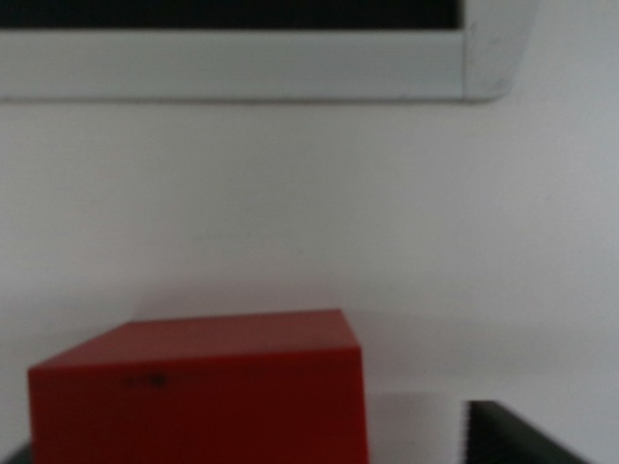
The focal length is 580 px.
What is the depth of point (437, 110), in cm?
14.5
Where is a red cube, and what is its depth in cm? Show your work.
Pixel: (200, 389)
Endpoints: (29, 386), (363, 386)
Span in pixels = 363 - 29 = 334 px
Physical span ≈ 5.8 cm
Distance from the camera = focal length * physical span / span in pixels = 580 * 5.8 / 334 = 10.1 cm
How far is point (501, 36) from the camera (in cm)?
14.3
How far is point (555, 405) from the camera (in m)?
0.147
